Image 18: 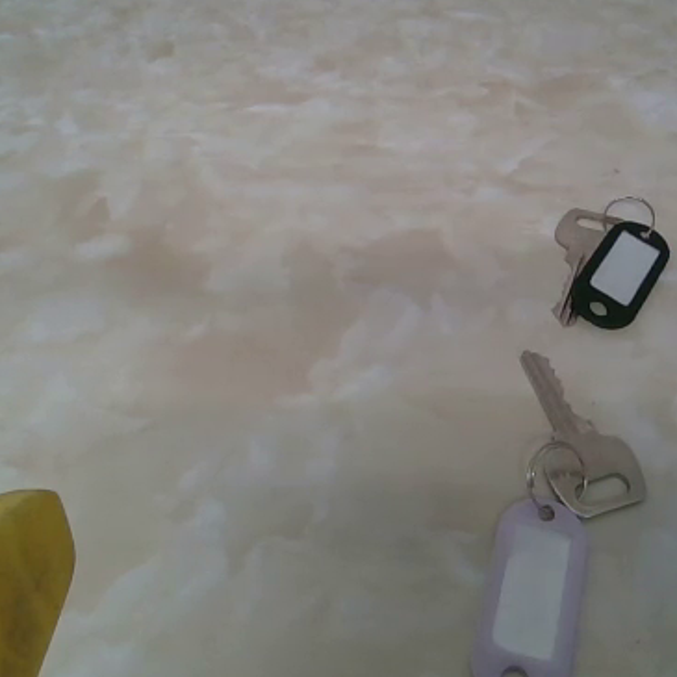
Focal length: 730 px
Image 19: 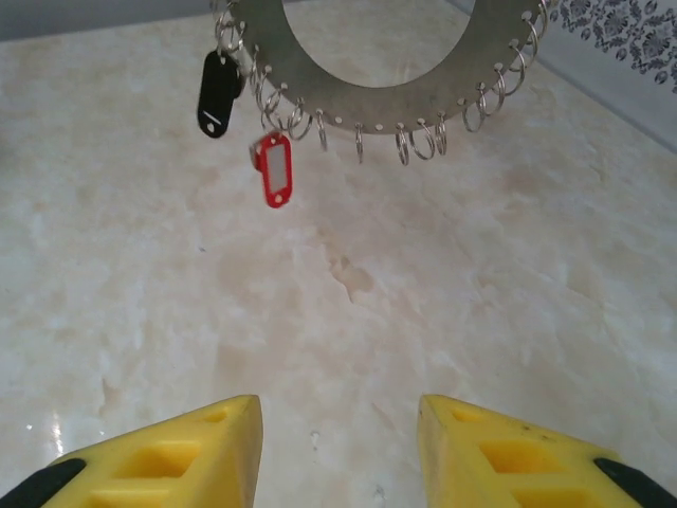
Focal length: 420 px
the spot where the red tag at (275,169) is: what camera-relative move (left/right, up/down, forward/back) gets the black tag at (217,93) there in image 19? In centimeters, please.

right by 2.8 centimeters, down by 3.6 centimeters, forward by 2.5 centimeters

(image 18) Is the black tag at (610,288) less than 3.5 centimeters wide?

yes

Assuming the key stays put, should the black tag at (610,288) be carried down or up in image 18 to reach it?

down

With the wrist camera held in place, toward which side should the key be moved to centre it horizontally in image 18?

left

